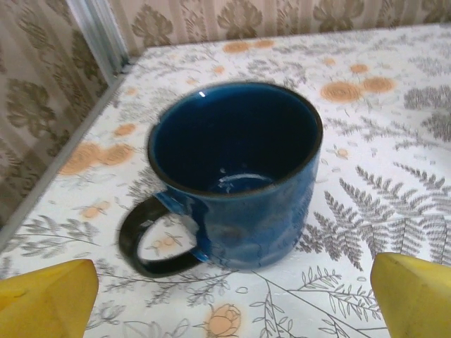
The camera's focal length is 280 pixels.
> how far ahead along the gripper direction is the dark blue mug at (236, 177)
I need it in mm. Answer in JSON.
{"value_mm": 120}
